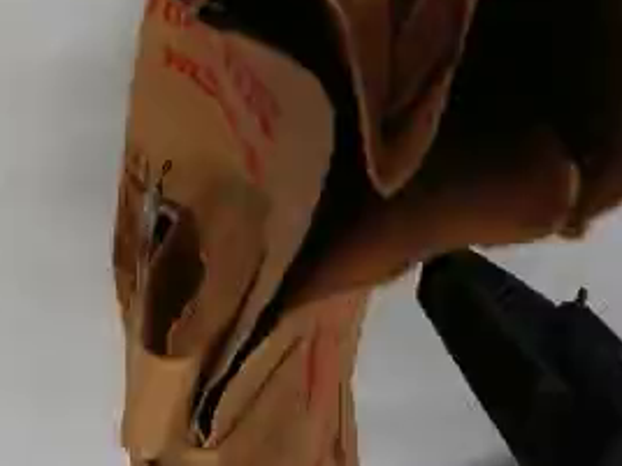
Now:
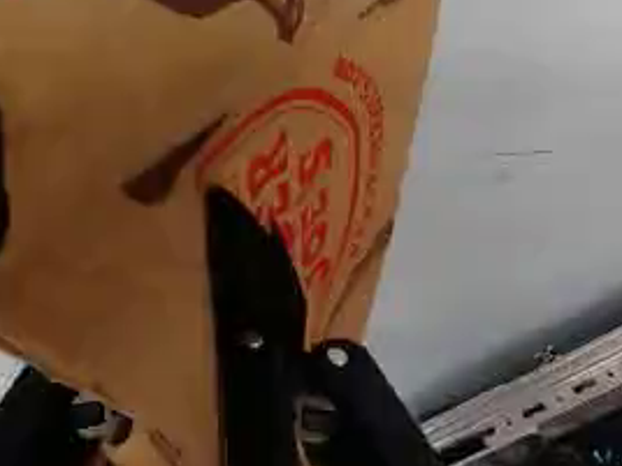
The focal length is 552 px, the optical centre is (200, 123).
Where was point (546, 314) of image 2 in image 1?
hidden
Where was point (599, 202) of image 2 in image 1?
out of view
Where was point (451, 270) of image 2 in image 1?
hidden
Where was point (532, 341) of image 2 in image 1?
hidden
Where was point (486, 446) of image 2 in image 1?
out of view
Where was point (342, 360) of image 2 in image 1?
on the gripper
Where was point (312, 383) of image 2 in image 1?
on the gripper
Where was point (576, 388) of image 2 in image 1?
out of view
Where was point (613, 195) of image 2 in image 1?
out of view
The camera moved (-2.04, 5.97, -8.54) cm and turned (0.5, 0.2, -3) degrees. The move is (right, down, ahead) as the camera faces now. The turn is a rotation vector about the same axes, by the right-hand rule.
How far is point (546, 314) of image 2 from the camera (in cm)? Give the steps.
In image 1: hidden, so can't triangulate
Depth by eye ≈ 56.9 cm
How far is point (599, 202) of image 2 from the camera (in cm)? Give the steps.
In image 1: out of view, so can't triangulate
Depth by eye ≈ 52.4 cm
